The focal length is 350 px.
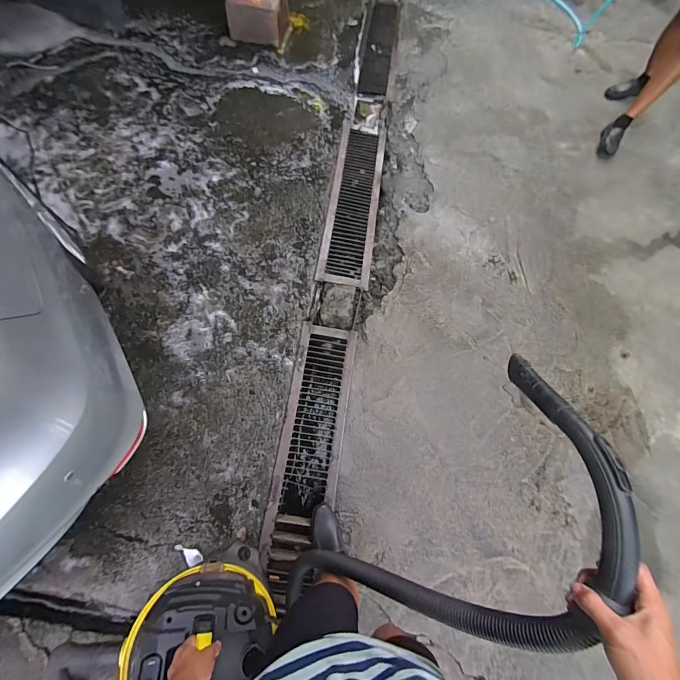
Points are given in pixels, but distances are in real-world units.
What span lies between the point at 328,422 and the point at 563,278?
1.27 metres

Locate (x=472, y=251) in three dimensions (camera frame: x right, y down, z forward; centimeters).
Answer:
(63.7, -42.8, 170.0)

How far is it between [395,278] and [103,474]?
1.30m

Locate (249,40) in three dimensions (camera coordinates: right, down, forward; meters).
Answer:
(-0.557, -1.843, 2.165)

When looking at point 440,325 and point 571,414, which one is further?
point 440,325

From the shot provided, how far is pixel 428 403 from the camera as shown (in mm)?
1411

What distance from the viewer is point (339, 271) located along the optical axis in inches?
65.13

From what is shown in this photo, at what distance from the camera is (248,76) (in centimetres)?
208.8

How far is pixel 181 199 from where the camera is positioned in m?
1.73

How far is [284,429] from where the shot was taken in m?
1.35

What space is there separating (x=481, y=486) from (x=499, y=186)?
1.50 m

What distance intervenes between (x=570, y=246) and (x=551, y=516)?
1210 millimetres

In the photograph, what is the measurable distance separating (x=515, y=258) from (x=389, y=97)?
1.26 meters

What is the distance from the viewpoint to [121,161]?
5.868ft

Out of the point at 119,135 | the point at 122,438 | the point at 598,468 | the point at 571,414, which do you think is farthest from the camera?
the point at 119,135

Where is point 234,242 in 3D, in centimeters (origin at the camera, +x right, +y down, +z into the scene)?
(-49.7, -46.0, 166.3)

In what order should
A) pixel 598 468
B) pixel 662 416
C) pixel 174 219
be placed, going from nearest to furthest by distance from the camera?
pixel 598 468 → pixel 662 416 → pixel 174 219

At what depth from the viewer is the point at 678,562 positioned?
4.019 feet

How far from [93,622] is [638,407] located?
2126 mm

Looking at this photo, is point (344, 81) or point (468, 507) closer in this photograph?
point (468, 507)

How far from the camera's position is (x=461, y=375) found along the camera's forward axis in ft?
4.77

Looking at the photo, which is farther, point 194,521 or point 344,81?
point 344,81

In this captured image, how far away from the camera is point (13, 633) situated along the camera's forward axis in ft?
3.55
